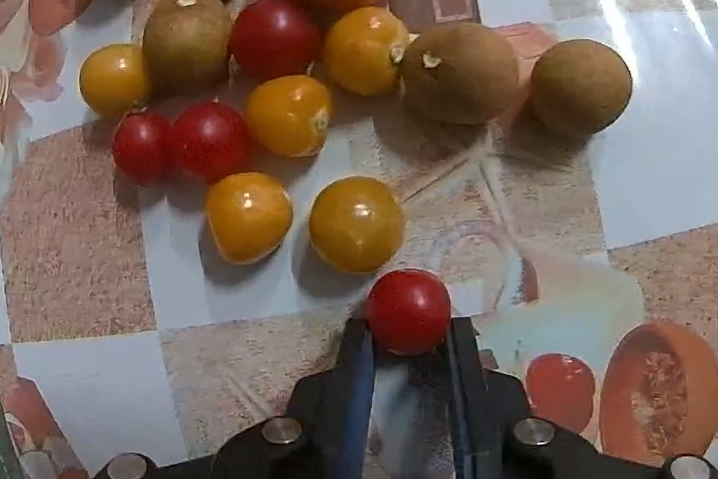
### If the yellow tomato at (356,222) marks the destination, how far should the red tomato at (407,311) travel left/right, up/down and forward/back as the camera sees it?
Left: 11 millimeters, up: 20 millimeters and forward: 0 millimeters.

### In this gripper camera view, is the yellow tomato at (356,222) too wide to fit between fingers that open to 10 millimeters?
Yep.

### Is the width of the red tomato at (407,311) under 9.3 millimeters?
Nope.

